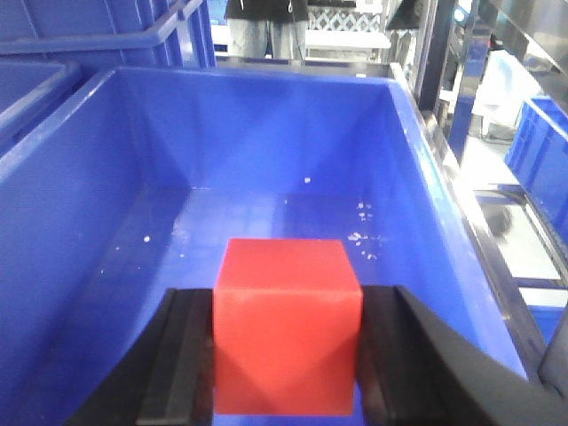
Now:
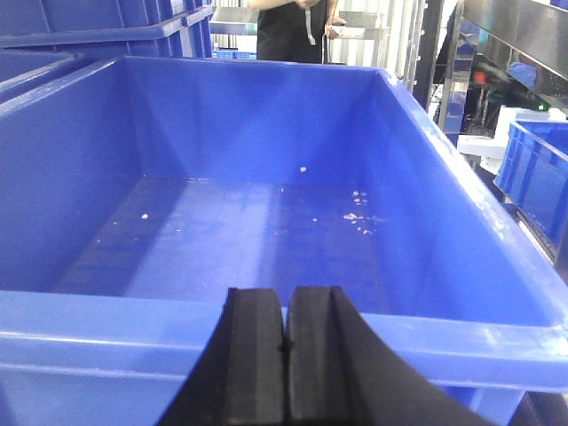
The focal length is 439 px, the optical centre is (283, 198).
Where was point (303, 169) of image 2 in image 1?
[307, 180]
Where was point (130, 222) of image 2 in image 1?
[132, 246]
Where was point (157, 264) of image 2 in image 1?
hidden
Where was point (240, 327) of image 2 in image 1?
on the gripper
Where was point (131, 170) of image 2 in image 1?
[132, 184]
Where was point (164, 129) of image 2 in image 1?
[164, 140]
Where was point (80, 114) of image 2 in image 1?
[75, 149]
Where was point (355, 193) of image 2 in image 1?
[360, 205]
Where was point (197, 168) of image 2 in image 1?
[199, 178]
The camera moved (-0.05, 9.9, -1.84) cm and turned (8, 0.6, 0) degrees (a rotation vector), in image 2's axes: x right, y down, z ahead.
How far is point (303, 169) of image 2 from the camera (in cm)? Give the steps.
Same point in image 1: (307, 180)
Lens distortion: small
Corrected for the turn = (307, 180) rotated by (-8, -0.6, 0) degrees = (302, 241)
Disparity in y = 241 - 169 = 72 px
Pixels from centre = 241 - 198 = 43 px
Depth = (focal length * move down - pixels from centre * move ahead) / disparity = (439 * 9.9 - 43 * (-1.84)) / 72 = (4346.1 - (-79.12)) / 72 = 4425.22 / 72 = 61.5 cm
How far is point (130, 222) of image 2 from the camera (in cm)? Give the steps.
Same point in image 1: (132, 246)
Lens distortion: small
Corrected for the turn = (132, 246) rotated by (-8, -0.6, 0) degrees = (123, 310)
Disparity in y = 310 - 222 = 88 px
Pixels from centre = 310 - 198 = 112 px
Depth = (focal length * move down - pixels from centre * move ahead) / disparity = (439 * 9.9 - 112 * (-1.84)) / 88 = (4346.1 - (-206.08)) / 88 = 4552.18 / 88 = 51.7 cm
